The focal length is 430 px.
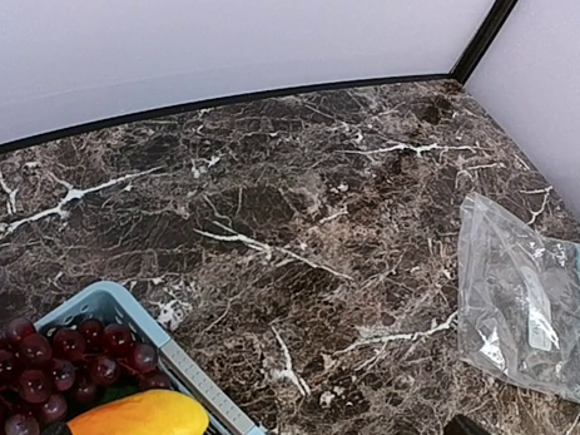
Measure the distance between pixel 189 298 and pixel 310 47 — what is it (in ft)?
1.321

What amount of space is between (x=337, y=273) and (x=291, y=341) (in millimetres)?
94

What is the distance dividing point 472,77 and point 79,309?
89.0 centimetres

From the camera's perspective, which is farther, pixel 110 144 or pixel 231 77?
pixel 231 77

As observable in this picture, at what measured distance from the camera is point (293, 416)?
0.341m

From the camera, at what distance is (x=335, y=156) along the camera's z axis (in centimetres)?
55.2

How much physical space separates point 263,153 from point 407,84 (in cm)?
36.6

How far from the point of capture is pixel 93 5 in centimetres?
36.8

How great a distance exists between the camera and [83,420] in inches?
7.86

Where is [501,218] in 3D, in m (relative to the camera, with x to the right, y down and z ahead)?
(0.309, 0.001, 0.576)

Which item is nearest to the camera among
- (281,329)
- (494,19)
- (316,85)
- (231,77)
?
(281,329)

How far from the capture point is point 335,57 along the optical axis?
0.637 meters

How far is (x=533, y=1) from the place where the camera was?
2.247 ft

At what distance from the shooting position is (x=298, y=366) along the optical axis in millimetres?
371

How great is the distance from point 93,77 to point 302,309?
1.128 ft

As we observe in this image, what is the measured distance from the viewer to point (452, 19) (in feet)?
2.339

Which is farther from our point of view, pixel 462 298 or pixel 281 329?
pixel 462 298

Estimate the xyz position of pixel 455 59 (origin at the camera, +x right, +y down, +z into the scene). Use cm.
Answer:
(35.9, -33.5, 83.7)

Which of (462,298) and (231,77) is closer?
(462,298)

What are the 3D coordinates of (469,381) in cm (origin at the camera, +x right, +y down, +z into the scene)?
(19.5, 17.4, 41.3)

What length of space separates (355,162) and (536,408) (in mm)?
385

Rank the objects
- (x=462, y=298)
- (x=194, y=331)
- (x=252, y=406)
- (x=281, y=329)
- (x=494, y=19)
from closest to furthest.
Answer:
1. (x=252, y=406)
2. (x=194, y=331)
3. (x=281, y=329)
4. (x=462, y=298)
5. (x=494, y=19)

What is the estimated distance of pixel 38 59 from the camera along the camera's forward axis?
376mm
